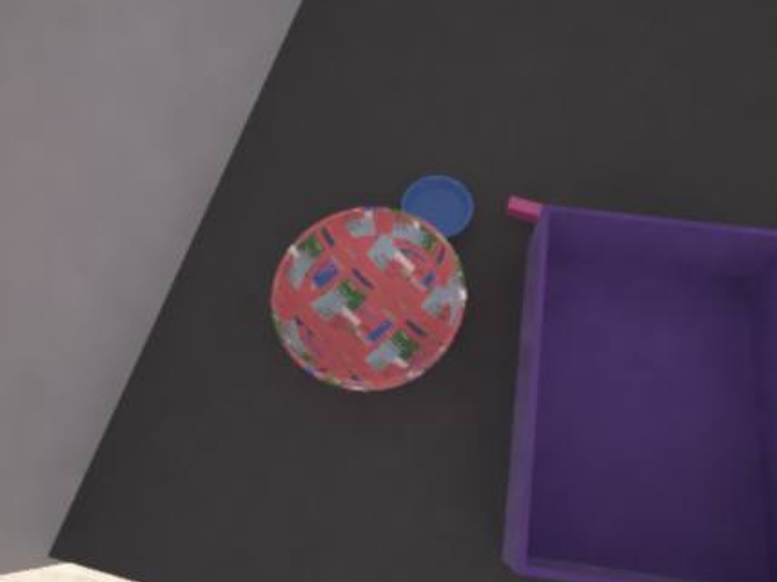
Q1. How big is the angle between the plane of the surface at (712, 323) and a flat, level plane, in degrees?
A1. 0 deg.

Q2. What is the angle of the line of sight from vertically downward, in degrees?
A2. 22 deg.

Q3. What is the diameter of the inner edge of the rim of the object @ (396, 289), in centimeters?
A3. 19cm.

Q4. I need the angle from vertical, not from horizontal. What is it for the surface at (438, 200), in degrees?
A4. 90 deg.

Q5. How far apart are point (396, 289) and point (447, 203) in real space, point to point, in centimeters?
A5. 13cm.

